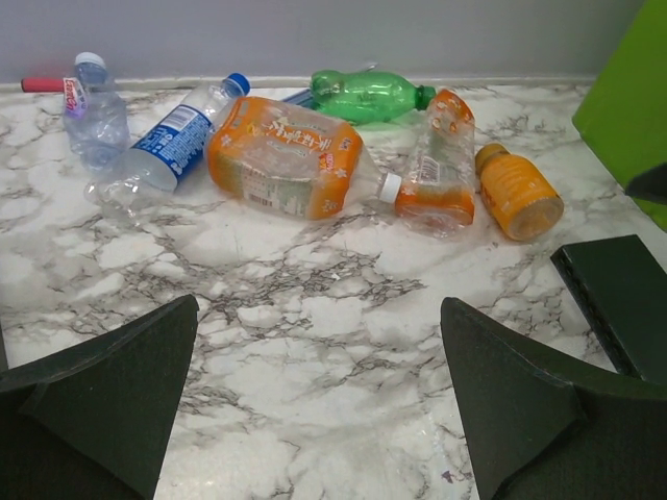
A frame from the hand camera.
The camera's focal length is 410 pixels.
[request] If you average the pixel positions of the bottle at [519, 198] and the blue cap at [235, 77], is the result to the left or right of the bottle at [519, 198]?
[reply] left
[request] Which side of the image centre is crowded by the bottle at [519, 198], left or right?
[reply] right
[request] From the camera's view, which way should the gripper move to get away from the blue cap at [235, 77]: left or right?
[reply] right
